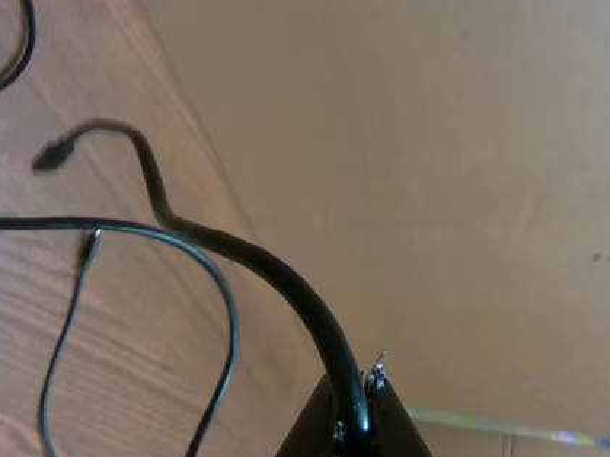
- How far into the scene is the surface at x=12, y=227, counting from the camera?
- The camera sees the surface at x=12, y=227 at a depth of 40.0 cm.
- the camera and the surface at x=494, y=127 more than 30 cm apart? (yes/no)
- Yes.
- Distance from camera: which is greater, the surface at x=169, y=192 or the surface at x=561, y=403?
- Of the surface at x=169, y=192 and the surface at x=561, y=403, the one farther from the camera is the surface at x=561, y=403.
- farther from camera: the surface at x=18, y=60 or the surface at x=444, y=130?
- In terms of distance to the camera, between the surface at x=18, y=60 and the surface at x=444, y=130 the larger belongs to the surface at x=444, y=130.
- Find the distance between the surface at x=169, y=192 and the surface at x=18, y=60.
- Measured point to point, the surface at x=169, y=192 and the surface at x=18, y=60 are 21.3 cm apart.
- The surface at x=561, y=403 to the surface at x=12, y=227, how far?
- A straight line from the surface at x=561, y=403 to the surface at x=12, y=227 would be 104.7 cm long.
